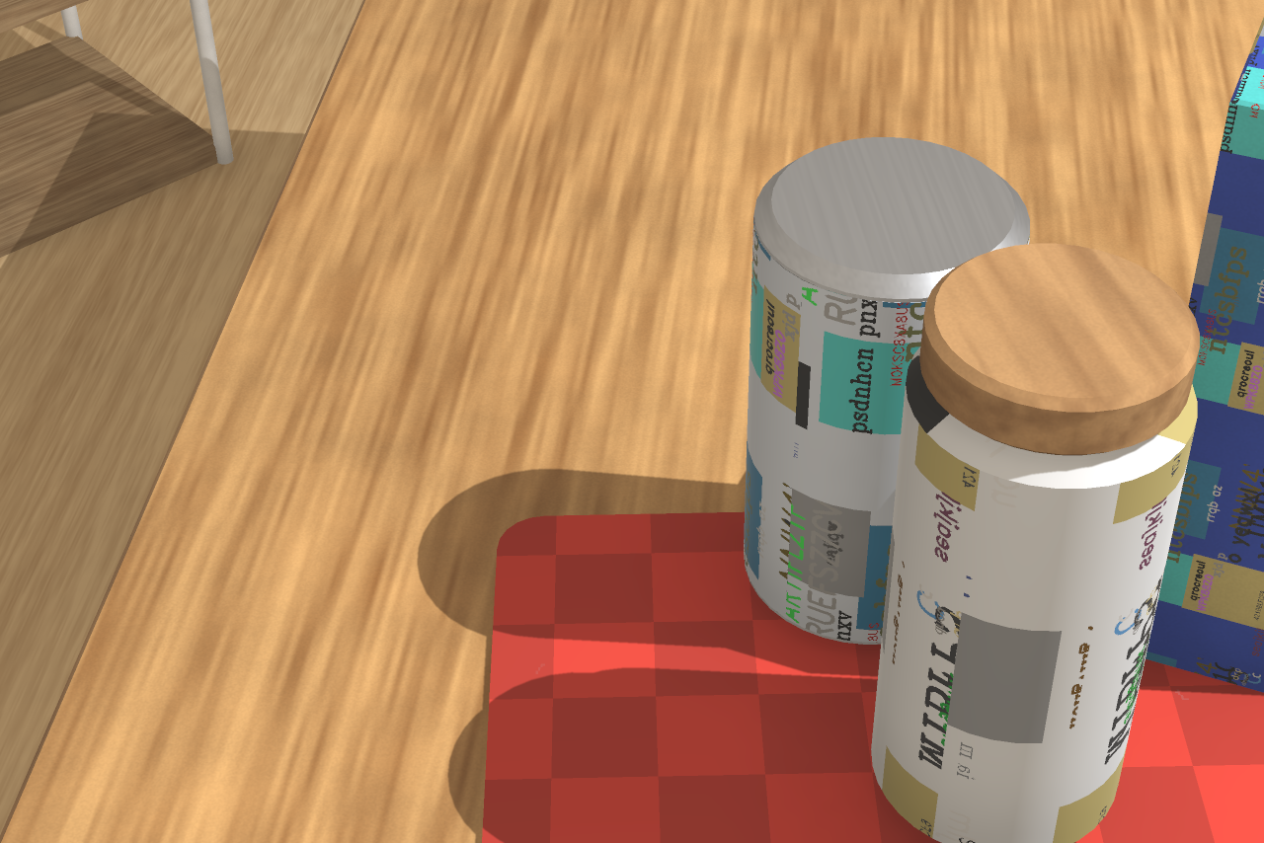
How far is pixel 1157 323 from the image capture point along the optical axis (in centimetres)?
42.1

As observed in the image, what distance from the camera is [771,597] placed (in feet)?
1.81

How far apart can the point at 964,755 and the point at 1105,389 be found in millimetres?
106

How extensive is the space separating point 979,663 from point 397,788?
0.512 ft

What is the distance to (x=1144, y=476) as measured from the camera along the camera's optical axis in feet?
1.36

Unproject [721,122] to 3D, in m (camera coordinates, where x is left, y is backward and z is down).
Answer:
(-0.033, -0.753, -0.109)

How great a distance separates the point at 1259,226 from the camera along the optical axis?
45.2cm

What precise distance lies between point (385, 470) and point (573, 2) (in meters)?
0.28

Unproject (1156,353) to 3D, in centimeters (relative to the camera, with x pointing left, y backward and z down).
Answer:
(-10.5, -41.3, -1.4)

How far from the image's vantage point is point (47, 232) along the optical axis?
6.118ft

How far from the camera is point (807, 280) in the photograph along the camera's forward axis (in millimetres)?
478

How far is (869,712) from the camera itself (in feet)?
1.75

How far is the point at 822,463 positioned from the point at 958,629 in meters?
0.07

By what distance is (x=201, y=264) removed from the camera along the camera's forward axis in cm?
183.2

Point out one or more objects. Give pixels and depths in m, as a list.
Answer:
- can [847, 359]: 0.485 m

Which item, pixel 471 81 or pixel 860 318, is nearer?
pixel 860 318

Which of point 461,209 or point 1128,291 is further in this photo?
point 461,209

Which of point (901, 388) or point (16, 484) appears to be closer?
point (901, 388)
